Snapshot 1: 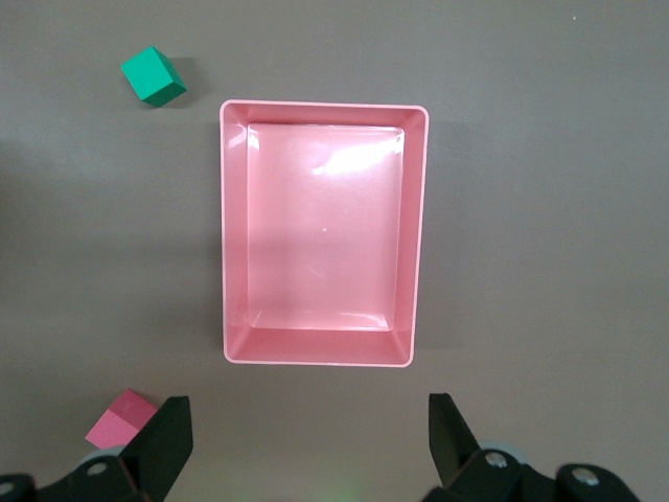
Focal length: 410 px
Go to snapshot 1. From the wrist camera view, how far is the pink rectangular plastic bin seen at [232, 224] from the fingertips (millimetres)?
The straight-line distance between the gripper tips and the pink rectangular plastic bin seen at [232, 224] is 400 millimetres.
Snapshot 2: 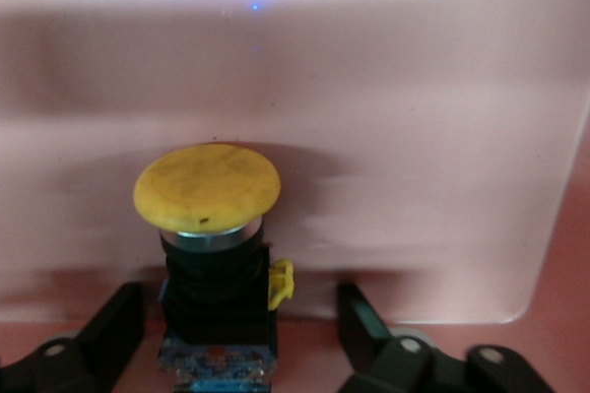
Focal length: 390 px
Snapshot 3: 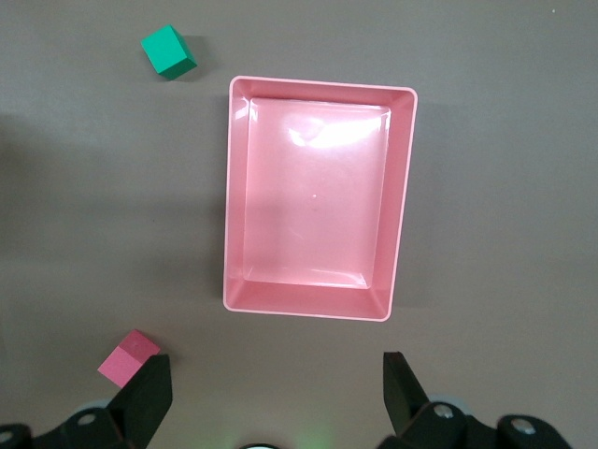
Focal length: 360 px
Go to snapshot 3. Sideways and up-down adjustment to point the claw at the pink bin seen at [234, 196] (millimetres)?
The lateral and vertical move bringing the gripper in line with the pink bin seen at [234, 196] is 84 millimetres left and 59 millimetres up.
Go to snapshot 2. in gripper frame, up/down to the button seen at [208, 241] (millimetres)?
Looking through the wrist camera, the vertical separation between the gripper's forward line and the button seen at [208, 241] is 42 millimetres up.
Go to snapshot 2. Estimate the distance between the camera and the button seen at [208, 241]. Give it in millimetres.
The button seen at [208, 241] is at a depth of 105 millimetres.
